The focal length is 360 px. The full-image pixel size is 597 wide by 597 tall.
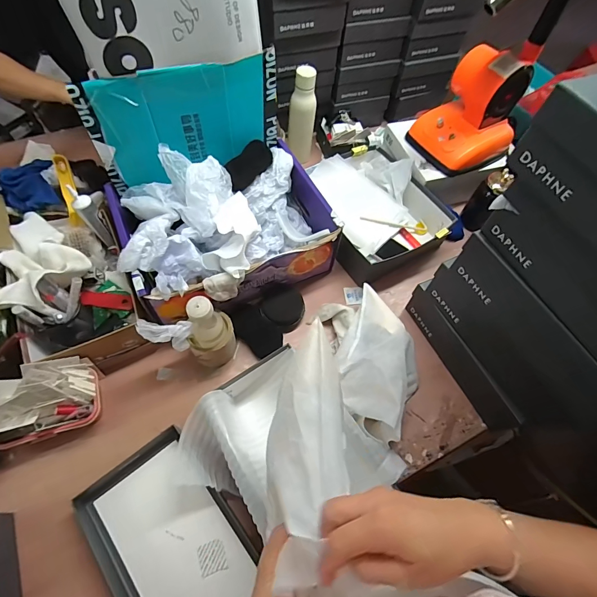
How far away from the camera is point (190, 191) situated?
666mm

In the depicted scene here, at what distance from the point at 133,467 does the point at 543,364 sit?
0.662 m

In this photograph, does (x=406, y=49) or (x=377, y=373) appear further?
(x=406, y=49)

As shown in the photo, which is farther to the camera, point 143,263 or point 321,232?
point 321,232

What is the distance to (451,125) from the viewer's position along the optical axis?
820 mm

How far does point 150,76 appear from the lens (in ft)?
1.943

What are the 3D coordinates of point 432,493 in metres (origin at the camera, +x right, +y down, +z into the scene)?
(0.420, 0.610, 1.110)

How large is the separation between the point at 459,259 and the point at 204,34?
55.0 cm

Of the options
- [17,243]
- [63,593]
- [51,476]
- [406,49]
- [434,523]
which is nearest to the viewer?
[434,523]

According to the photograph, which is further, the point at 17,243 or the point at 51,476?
the point at 17,243

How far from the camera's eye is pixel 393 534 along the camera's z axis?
0.266 metres

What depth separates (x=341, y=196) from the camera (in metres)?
0.845

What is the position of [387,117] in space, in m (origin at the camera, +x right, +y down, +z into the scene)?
(0.266, -0.540, 1.060)

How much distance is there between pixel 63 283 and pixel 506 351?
0.763m

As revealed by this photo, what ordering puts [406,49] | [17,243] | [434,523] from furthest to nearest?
[406,49]
[17,243]
[434,523]

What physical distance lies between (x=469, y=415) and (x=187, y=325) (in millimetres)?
554

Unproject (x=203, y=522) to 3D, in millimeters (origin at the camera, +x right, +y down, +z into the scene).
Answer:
(-153, 359, 568)

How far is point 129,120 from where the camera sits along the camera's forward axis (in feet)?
2.079

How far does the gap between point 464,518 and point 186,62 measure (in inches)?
28.67

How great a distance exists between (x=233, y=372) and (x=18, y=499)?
39.7cm

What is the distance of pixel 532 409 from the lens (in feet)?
1.928

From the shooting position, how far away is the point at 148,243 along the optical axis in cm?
62.3

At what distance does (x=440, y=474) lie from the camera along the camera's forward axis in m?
1.125
